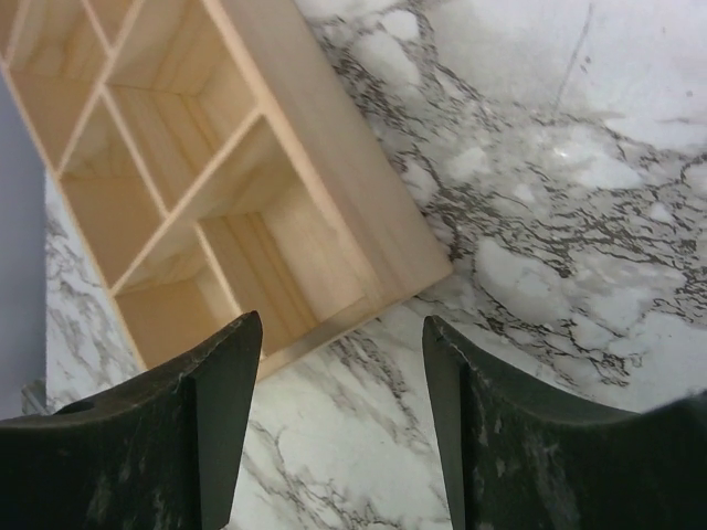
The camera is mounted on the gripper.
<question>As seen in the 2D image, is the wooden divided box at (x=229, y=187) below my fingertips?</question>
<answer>no</answer>
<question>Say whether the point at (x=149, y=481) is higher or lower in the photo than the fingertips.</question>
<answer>lower</answer>
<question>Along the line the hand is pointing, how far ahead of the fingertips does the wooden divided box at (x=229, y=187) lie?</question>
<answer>63 mm</answer>
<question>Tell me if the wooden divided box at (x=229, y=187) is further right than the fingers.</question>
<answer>no</answer>
